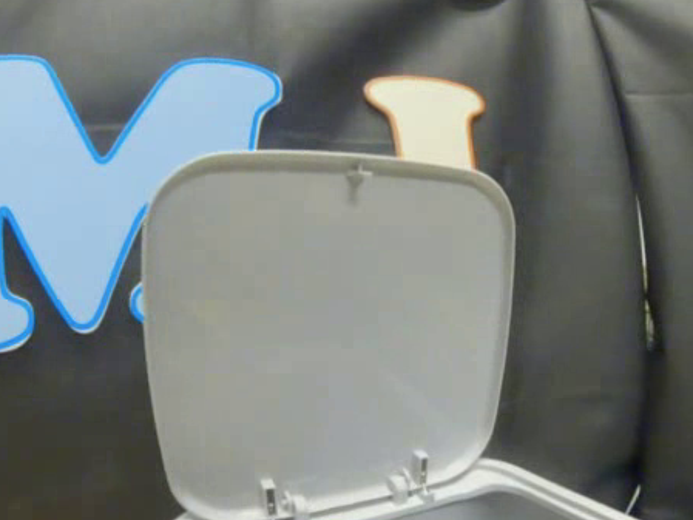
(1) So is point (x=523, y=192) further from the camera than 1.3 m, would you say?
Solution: No
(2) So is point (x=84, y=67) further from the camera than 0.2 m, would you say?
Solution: Yes
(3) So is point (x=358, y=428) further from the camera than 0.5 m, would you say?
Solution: No
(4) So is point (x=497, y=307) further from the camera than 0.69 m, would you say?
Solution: No
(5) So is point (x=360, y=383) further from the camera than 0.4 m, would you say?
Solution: No
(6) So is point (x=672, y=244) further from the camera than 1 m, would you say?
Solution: No
